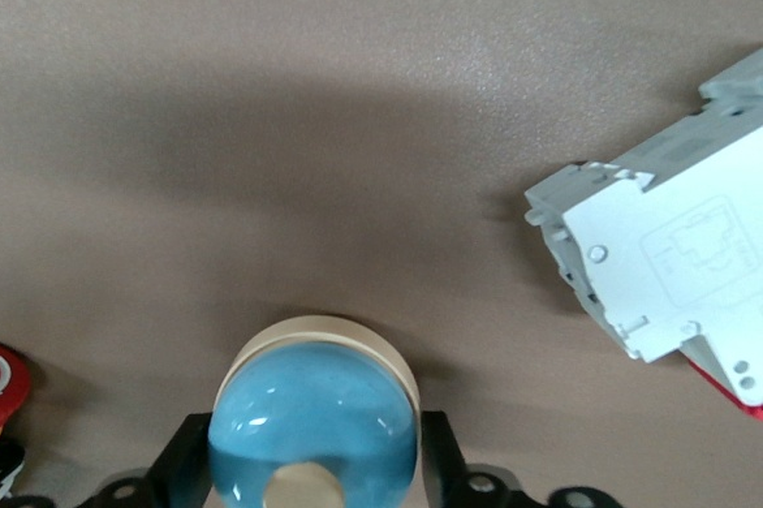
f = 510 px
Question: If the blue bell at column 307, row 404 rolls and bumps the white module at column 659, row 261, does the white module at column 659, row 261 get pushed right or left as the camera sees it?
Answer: right

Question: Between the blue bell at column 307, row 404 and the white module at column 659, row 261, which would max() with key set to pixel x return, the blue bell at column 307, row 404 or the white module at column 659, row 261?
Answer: the white module

